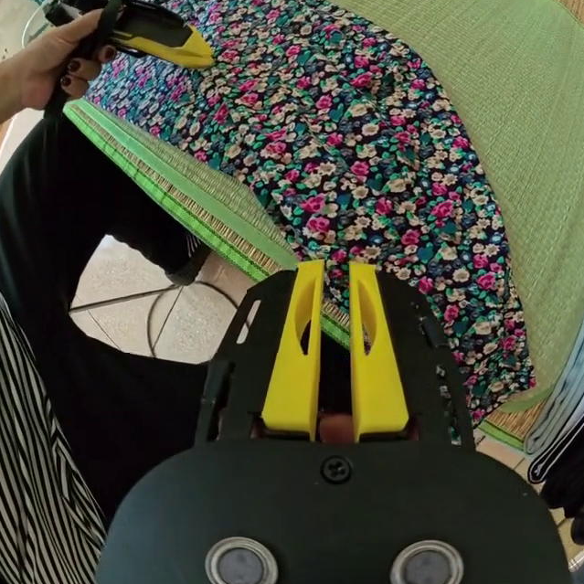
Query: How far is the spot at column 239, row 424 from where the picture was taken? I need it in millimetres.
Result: Roughly 62 millimetres.
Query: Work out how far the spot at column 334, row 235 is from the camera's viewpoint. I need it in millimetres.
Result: Roughly 172 millimetres from the viewpoint.
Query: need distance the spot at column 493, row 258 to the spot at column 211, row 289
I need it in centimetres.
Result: About 69.3 centimetres, straight-line.
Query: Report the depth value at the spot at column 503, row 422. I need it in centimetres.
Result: 17.4 centimetres, roughly.
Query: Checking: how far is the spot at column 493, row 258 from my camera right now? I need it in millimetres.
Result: Close to 154 millimetres.
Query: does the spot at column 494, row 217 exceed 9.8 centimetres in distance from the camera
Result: Yep
